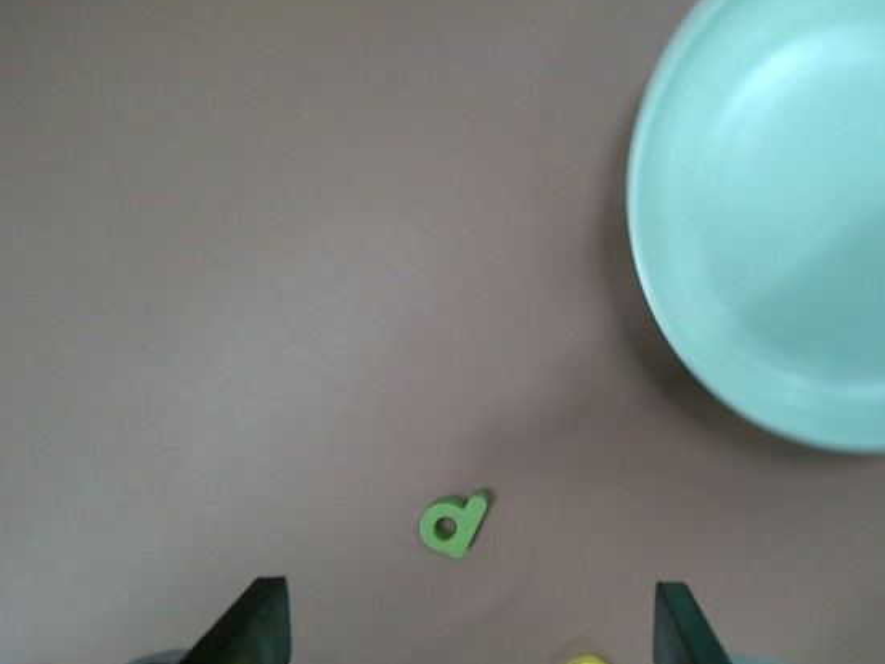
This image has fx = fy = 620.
how much up/down does the arm need to go, in the gripper's own frame, to face the blue plate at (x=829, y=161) straight on
Give it in cm. Just the number. Use signs: + is down.
Answer: -13.2
Going 7cm along the direction the fingers point: short of the blue plate still?
Answer: yes
What's the horizontal offset of the blue plate from the tool tip in this view? Give it in cm. Just the number. Positive means left.
Answer: -13.6
